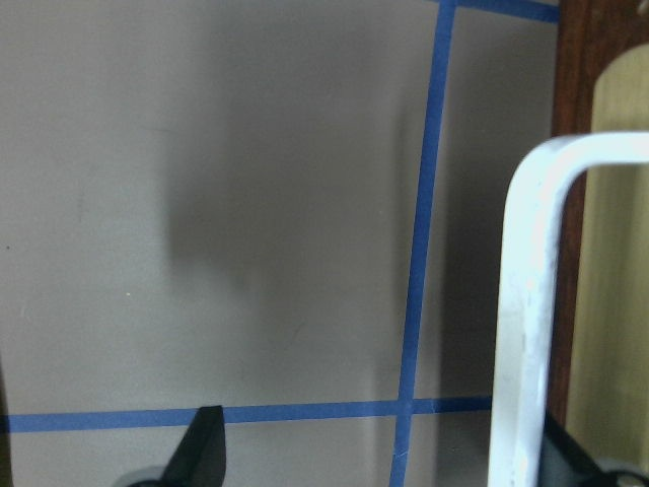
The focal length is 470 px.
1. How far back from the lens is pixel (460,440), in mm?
~308 millimeters
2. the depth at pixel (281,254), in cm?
~26.2 centimeters
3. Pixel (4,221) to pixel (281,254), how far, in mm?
~137 millimeters
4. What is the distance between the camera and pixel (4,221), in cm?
~22.8 centimeters
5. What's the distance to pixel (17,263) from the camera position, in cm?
~23.3 centimeters
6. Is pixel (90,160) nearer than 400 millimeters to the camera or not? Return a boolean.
True
